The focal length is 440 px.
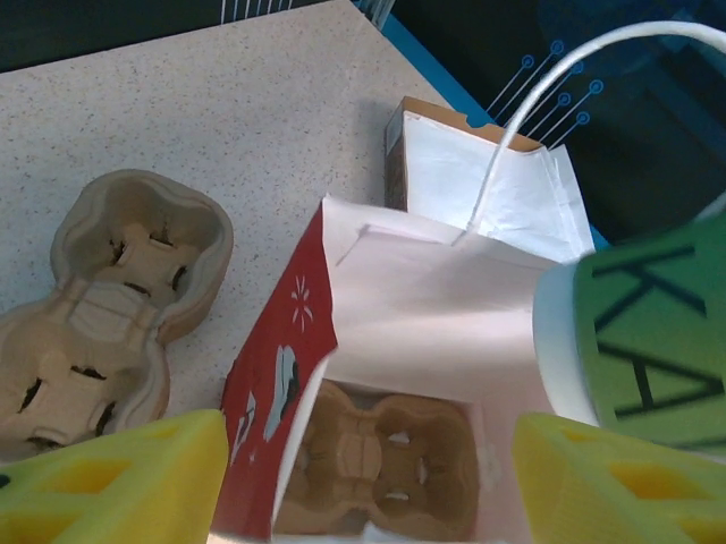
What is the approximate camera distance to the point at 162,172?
43.0 centimetres

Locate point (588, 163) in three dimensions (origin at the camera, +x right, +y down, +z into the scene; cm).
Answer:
(32.0, -15.3, 62.4)

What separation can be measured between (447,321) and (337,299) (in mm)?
74

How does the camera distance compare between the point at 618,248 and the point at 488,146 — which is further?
the point at 488,146

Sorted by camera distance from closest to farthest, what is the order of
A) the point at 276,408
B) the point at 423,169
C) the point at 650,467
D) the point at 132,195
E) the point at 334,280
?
the point at 650,467 → the point at 276,408 → the point at 334,280 → the point at 132,195 → the point at 423,169

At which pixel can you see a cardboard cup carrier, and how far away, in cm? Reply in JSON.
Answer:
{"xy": [380, 465], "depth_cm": 34.2}

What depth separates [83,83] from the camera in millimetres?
440

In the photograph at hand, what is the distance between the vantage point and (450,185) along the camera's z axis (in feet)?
1.690

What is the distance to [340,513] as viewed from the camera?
0.311 meters

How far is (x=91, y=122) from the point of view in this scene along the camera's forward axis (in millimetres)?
424

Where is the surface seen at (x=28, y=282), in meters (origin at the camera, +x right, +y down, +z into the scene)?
(-0.263, 0.009, 0.344)

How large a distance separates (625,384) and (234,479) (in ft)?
0.568

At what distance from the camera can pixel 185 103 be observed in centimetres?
47.6

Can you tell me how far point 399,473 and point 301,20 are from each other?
1.916ft

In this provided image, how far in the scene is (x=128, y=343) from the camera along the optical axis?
270mm

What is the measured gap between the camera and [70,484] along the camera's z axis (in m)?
0.068

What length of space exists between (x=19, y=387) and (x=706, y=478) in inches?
12.75

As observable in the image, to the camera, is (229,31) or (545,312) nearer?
(545,312)
